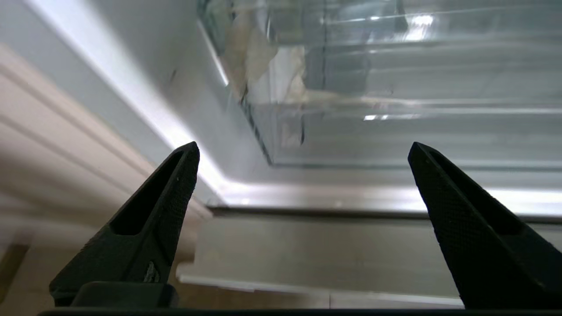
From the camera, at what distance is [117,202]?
0.344 metres

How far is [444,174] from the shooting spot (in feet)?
0.335

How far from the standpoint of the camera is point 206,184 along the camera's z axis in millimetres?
245

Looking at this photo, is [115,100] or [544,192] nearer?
[115,100]

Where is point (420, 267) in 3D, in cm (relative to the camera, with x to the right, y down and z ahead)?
(11.7, 9.2, 23.8)

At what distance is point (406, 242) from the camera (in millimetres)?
249

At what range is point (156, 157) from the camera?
19.8 cm

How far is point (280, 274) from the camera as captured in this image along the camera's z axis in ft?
0.814

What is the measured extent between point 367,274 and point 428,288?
0.160 feet

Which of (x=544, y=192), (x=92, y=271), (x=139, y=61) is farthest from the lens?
(x=544, y=192)

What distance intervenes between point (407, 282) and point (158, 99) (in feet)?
0.764

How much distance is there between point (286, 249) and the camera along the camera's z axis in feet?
0.845

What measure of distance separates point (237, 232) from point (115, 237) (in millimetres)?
204

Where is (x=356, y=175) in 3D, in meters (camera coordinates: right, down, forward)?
(0.059, 0.013, 0.228)

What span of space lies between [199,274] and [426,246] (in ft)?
0.666

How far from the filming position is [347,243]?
25.4 centimetres

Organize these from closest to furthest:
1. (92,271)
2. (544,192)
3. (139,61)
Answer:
(92,271), (139,61), (544,192)

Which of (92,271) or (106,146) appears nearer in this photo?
(92,271)

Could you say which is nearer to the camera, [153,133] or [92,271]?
[92,271]

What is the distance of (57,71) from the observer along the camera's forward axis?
0.125 metres

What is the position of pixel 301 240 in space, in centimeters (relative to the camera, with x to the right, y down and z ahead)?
(1.8, 7.5, 26.0)

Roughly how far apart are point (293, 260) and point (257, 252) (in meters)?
0.033

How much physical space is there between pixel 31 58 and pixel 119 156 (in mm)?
125
